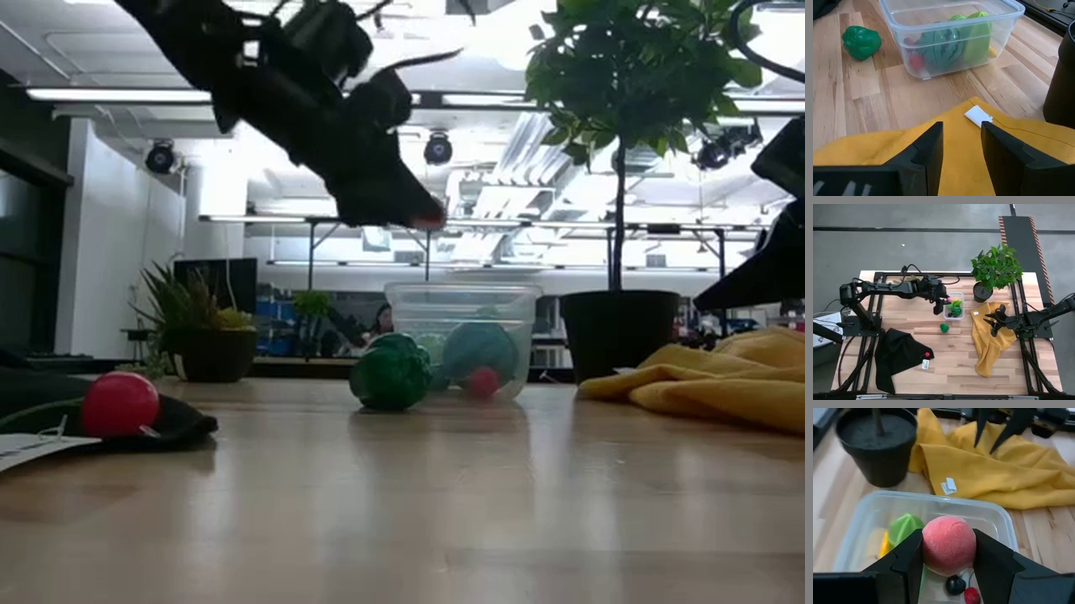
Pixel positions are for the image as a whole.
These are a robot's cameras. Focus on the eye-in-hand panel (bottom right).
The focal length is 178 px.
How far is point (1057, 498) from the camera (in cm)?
30.9
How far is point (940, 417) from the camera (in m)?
0.468
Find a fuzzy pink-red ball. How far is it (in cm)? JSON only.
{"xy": [948, 543], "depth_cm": 8.6}
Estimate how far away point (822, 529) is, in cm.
26.3
